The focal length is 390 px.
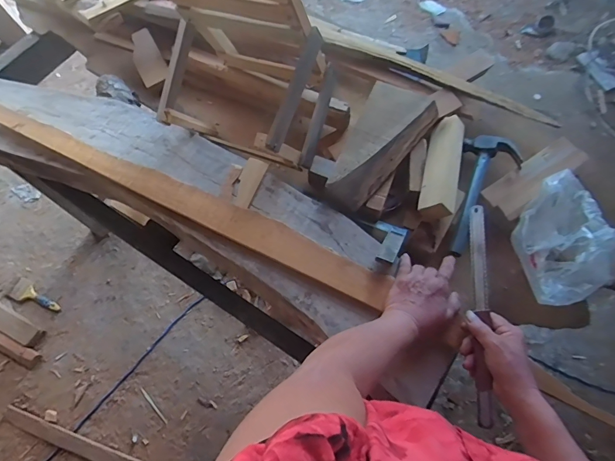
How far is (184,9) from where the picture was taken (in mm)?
605

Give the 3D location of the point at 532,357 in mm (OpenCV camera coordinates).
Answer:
(764, 432, 1339)

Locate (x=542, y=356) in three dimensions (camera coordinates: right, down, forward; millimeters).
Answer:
(802, 431, 1349)

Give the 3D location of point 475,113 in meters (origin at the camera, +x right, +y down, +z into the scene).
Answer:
(0.342, -0.239, 0.804)

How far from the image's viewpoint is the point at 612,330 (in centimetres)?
139.8

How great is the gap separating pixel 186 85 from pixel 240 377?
0.92 metres

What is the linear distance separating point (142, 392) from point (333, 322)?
964 millimetres

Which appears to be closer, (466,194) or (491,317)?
(491,317)

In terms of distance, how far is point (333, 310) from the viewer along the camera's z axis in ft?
1.95

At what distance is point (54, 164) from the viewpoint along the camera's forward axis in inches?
26.74

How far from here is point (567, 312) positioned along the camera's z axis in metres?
0.64

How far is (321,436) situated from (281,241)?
0.45 meters

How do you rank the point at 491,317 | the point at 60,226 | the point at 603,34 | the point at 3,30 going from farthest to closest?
the point at 603,34
the point at 3,30
the point at 60,226
the point at 491,317

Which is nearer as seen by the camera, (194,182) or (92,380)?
(194,182)

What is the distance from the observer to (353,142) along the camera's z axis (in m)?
0.67

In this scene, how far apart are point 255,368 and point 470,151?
963 millimetres

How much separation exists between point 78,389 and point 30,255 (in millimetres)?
538

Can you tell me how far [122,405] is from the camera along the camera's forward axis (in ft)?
4.09

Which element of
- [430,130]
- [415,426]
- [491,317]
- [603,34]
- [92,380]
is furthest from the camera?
[603,34]

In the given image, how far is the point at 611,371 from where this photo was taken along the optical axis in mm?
1356

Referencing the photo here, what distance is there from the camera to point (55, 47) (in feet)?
3.05

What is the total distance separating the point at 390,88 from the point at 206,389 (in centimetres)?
106.0

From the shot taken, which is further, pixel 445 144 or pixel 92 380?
pixel 92 380
